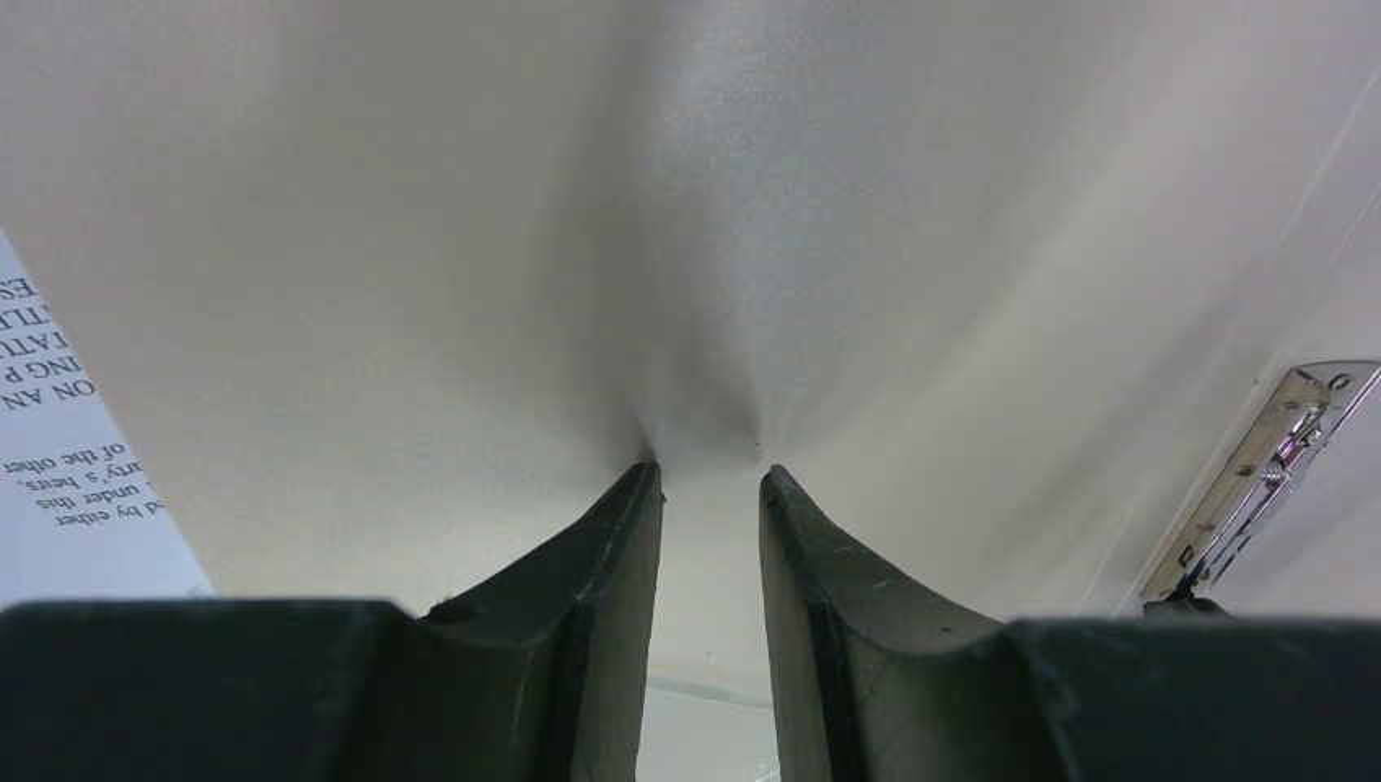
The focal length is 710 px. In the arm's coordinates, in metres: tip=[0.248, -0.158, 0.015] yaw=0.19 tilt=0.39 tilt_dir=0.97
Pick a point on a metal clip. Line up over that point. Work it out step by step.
Metal clip: pixel (1321, 391)
Where the gripper would land: (701, 480)
Gap right in the image ~ 0.192 m
Gap up in the image ~ -0.014 m (measured parallel to the ground, though from here the point appears above the landing spot)
Image right, in the arm's axes = (cos(yaw), sin(yaw)) = (cos(0.19), sin(0.19)) = (0.982, 0.189)
Image up, in the arm's axes = (-sin(yaw), cos(yaw)) = (-0.189, 0.982)
Move = gap right * image right + gap up * image up = 0.192 * (0.982, 0.189) + (-0.014) * (-0.189, 0.982) = (0.191, 0.023) m
Target = tip + move = (0.248, -0.158) + (0.191, 0.023) = (0.439, -0.135) m
Distance to move = sqrt(0.191**2 + 0.023**2) = 0.192 m
Lined up before moving (within 0.02 m)? 0.192 >= 0.02, so no
